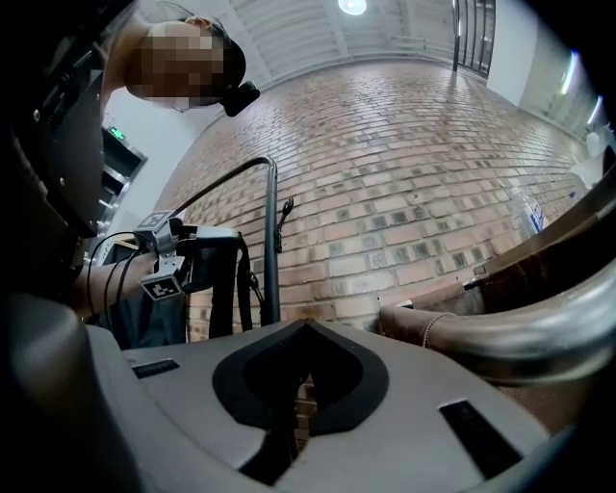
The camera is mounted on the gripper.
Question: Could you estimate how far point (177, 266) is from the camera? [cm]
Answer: 17.7 centimetres

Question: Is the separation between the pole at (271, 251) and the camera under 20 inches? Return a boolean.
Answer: true

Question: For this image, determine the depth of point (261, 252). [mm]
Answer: 562 millimetres

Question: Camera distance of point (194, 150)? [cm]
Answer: 197.5 centimetres

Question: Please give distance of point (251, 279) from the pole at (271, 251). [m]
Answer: 0.067 metres

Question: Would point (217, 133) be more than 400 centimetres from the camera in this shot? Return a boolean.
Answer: false

